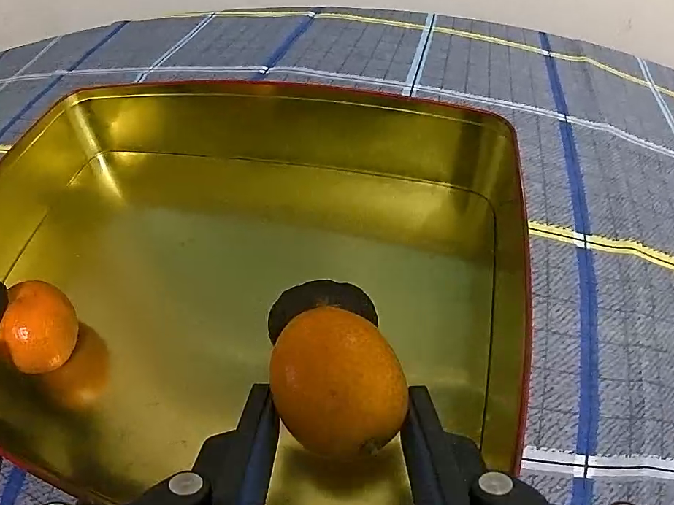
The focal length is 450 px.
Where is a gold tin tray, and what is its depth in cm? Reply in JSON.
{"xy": [171, 209], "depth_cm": 21.2}
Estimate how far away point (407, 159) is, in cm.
20.5
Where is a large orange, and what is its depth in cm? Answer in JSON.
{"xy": [338, 380], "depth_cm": 10.0}
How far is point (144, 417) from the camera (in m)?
0.152
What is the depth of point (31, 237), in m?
0.205
